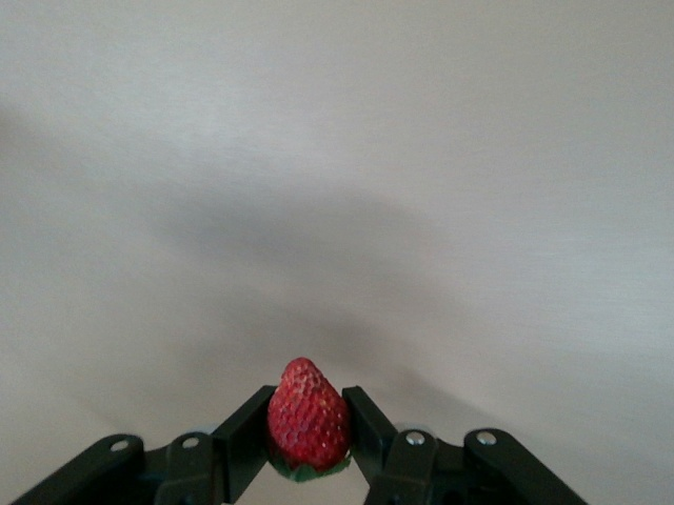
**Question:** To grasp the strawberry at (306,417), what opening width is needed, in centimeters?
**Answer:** 2.7

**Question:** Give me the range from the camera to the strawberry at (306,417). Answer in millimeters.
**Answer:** 127

